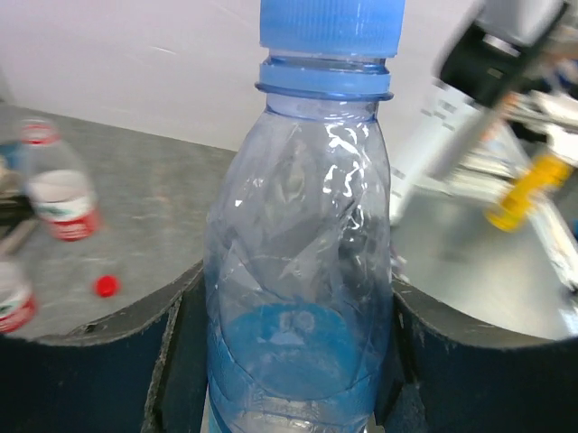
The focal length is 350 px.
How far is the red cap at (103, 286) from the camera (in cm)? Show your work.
Real size ≈ 3.5 cm
Endpoints: (94, 286), (120, 286)
Apparent size = 120 − 94 = 26 px
Distance = focal length × real size ÷ apparent size = 350 × 3.5 ÷ 26 = 47.1 cm
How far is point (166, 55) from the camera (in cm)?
68.2
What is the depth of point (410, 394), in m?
0.080
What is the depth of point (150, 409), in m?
0.072
